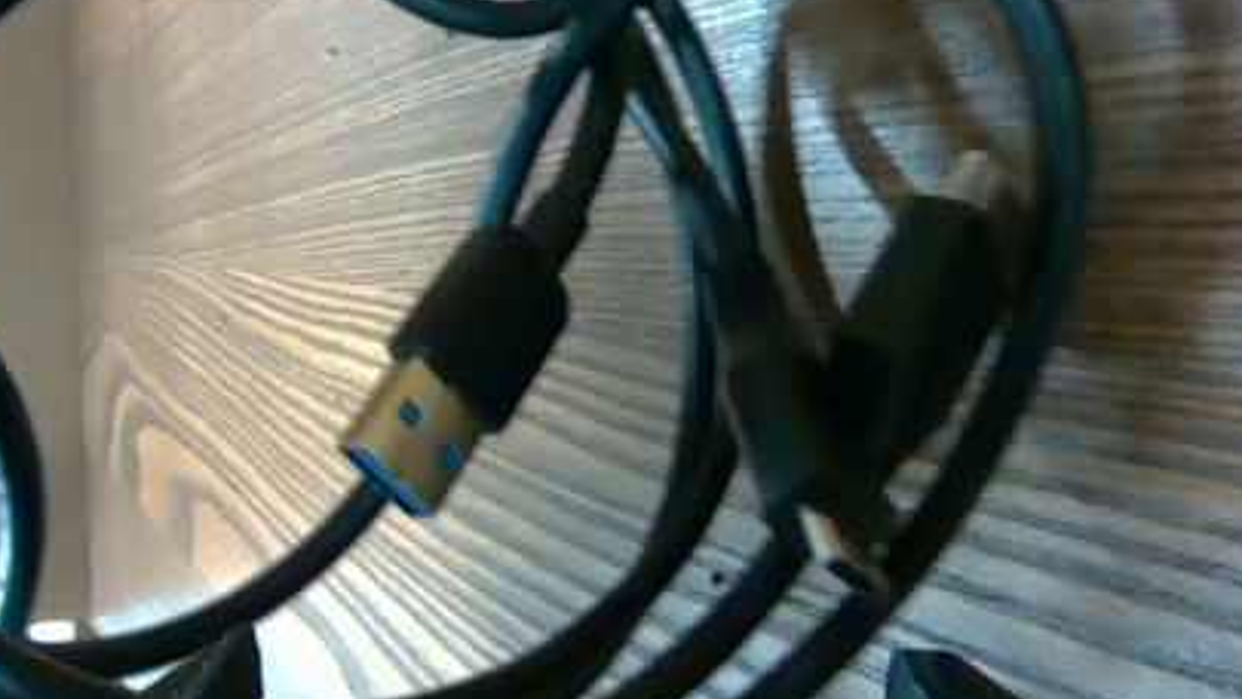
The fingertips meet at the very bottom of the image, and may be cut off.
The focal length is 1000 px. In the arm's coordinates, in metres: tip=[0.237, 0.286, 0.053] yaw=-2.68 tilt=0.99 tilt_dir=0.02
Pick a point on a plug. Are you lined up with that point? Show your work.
Plug: at (483, 329)
Where the gripper would land if lowered straight down: (864, 610)
Error right in the picture ≈ -0.030 m
Error up in the picture ≈ 0.033 m
Picture right, in the arm's axes = (cos(yaw), sin(yaw)) = (cos(-2.68), sin(-2.68)) = (-0.895, -0.445)
Picture up, in the arm's axes = (-sin(yaw), cos(yaw)) = (0.445, -0.895)
Move = error right * picture right + error up * picture up = -0.030 * (-0.895, -0.445) + 0.033 * (0.445, -0.895) = (0.042, -0.016) m
Target = tip + move = (0.237, 0.286) + (0.042, -0.016) = (0.279, 0.270) m
Length of the move = sqrt(0.042^2 + (-0.016)^2) = 0.045 m
Lined up (within 0.02 m)? 0.045 >= 0.02, so no
